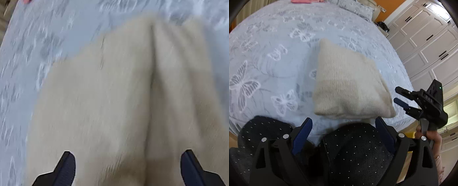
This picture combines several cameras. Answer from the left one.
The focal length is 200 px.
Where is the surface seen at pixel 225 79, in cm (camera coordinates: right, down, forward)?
(11.8, -1.6, 19.5)

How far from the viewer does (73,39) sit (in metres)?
0.45

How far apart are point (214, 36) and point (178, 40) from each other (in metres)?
0.05

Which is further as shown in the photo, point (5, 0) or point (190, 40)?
point (5, 0)

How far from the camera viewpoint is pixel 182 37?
212mm

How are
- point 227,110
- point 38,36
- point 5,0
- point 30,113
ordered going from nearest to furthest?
point 227,110
point 30,113
point 38,36
point 5,0

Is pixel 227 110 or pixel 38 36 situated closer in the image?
pixel 227 110

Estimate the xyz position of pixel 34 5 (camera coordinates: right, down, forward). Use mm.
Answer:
(-404, -436, 900)

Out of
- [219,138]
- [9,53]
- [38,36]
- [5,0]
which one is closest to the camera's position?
[219,138]

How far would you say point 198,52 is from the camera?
199 mm

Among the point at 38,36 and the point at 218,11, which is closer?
the point at 218,11

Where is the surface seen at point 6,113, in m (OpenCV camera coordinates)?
(-0.365, 0.063, 0.619)

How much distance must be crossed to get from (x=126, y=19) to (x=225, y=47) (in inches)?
7.45

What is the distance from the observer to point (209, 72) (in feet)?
0.61

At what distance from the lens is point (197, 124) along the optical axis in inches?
6.64

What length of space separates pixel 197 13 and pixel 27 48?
62.4 centimetres

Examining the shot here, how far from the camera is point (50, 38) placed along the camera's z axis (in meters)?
0.55

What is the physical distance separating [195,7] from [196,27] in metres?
0.06

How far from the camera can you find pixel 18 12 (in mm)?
1156

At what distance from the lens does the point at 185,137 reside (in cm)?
16.7

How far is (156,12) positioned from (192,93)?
0.580ft

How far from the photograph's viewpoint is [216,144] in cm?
15.6

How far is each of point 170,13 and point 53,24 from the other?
0.41m
